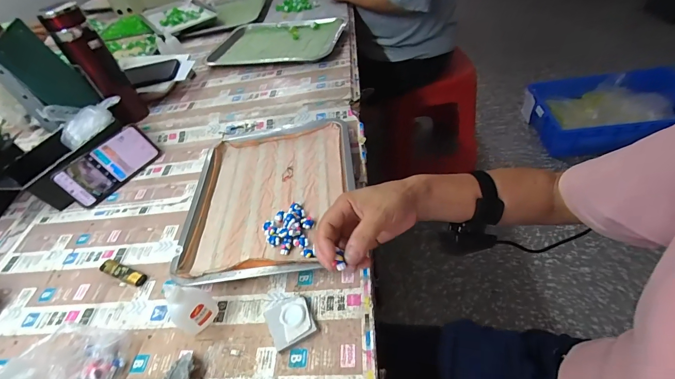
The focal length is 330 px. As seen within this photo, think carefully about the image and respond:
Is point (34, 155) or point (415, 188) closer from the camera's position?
point (415, 188)

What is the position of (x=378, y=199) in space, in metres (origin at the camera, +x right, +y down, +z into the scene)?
(0.043, 0.011, 0.341)

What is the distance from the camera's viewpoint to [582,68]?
5.043 ft

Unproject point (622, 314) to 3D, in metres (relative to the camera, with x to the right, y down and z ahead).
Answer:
(0.813, 0.358, 0.927)

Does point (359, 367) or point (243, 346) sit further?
point (243, 346)

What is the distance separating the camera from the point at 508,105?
1.508 meters

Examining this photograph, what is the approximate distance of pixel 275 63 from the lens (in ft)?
2.491

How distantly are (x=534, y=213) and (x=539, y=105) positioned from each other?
1.101 meters

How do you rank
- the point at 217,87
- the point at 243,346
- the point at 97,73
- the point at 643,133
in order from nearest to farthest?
1. the point at 243,346
2. the point at 97,73
3. the point at 217,87
4. the point at 643,133

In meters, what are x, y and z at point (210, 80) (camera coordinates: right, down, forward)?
(-0.303, -0.260, 0.781)

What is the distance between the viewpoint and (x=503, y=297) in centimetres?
103.2

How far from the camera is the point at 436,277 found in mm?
1121

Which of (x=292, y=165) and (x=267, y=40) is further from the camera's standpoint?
(x=267, y=40)

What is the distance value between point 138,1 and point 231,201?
1.128 metres

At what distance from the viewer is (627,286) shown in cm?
97.6

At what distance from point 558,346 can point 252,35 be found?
0.948 metres

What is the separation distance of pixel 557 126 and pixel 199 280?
4.418 ft

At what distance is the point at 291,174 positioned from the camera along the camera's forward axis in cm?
55.8

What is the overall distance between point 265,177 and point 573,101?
1.383 meters

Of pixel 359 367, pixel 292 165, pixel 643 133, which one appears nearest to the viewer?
pixel 359 367

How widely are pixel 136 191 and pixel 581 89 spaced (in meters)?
1.615

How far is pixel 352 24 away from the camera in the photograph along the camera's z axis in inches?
33.12

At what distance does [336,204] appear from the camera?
13.79 inches
